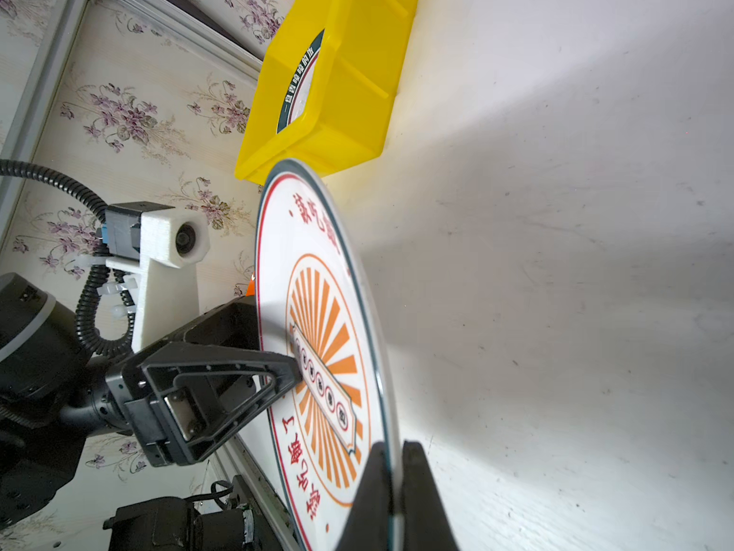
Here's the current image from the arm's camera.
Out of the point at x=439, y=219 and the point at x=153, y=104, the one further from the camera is the point at x=153, y=104.
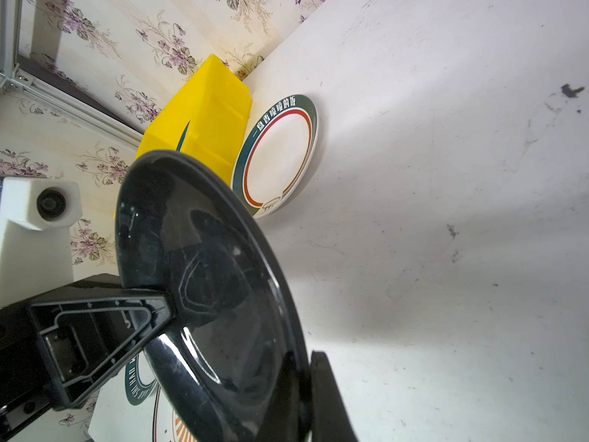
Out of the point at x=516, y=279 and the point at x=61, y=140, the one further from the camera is the point at x=61, y=140.
